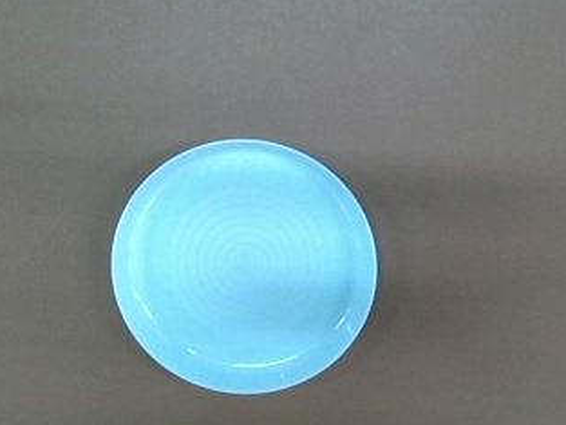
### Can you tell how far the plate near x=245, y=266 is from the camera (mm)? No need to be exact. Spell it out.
five hundred eleven millimetres

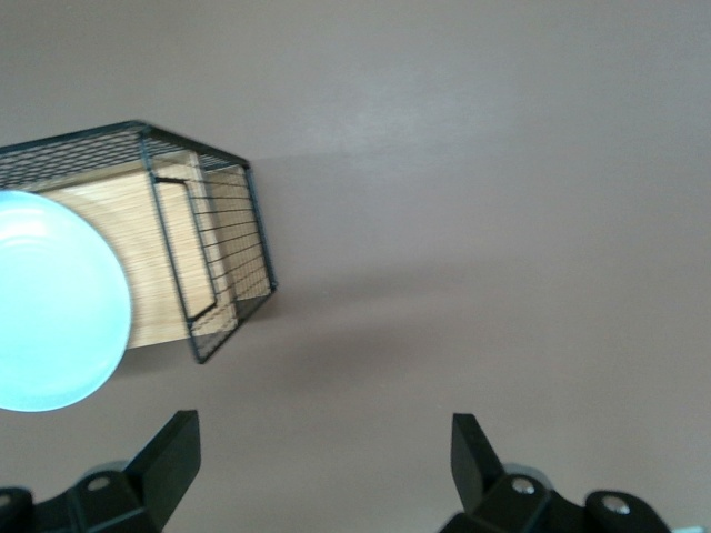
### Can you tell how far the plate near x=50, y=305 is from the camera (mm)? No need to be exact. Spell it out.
three hundred sixty-seven millimetres

